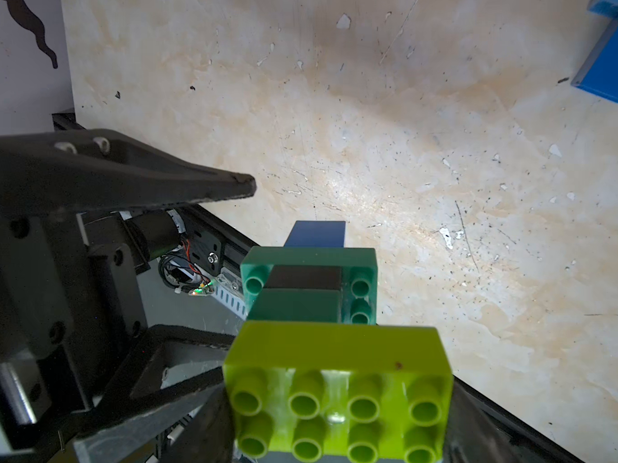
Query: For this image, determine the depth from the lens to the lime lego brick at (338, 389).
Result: 8.1 centimeters
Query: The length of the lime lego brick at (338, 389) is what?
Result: 6.1 centimeters
